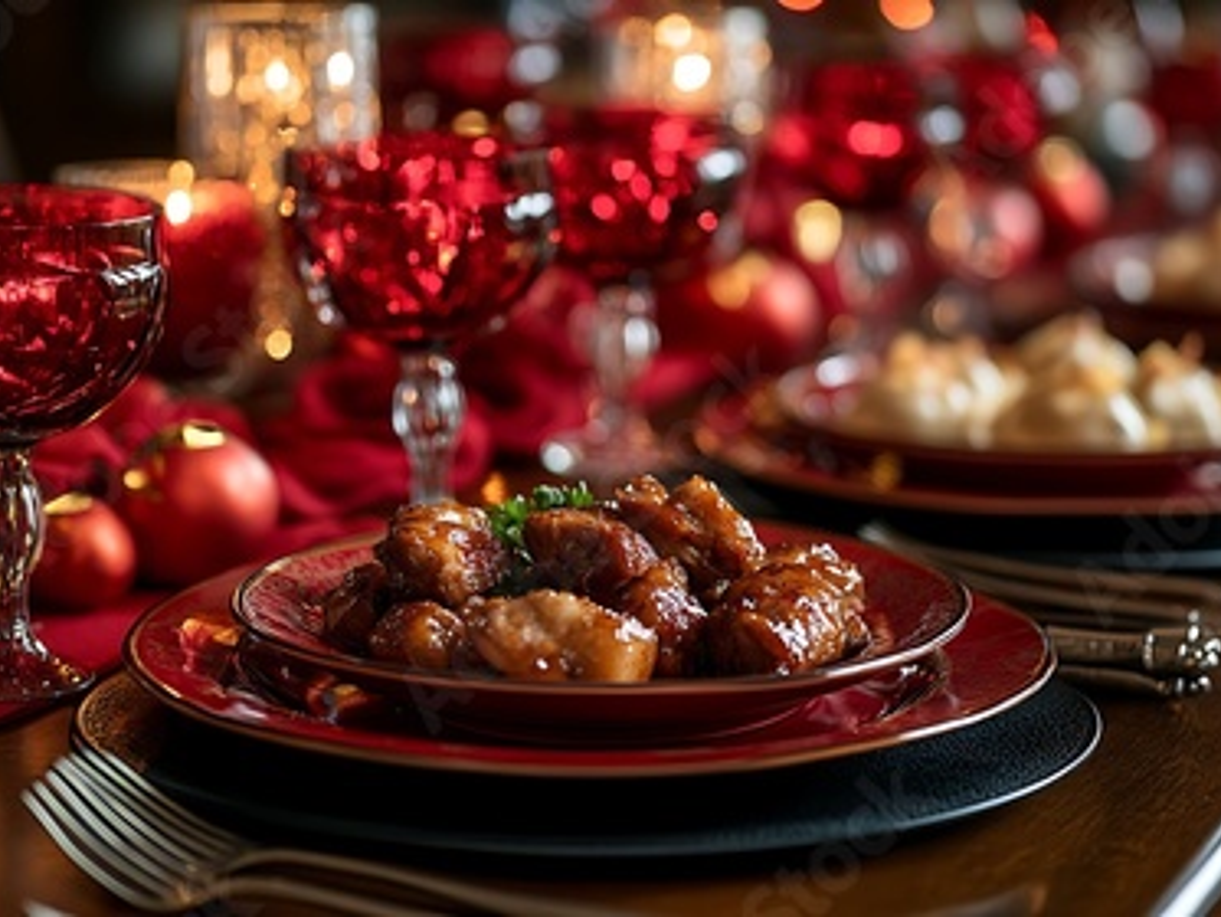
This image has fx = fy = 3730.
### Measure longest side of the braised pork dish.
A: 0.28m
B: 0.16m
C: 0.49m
B

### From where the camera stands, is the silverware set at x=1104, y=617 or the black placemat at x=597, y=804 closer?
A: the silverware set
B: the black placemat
B

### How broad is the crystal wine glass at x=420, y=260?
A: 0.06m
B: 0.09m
B

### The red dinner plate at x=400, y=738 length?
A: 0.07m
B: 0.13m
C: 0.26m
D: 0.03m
C

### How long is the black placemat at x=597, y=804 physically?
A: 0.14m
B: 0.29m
B

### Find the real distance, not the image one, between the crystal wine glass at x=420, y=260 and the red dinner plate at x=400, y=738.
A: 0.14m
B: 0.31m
B

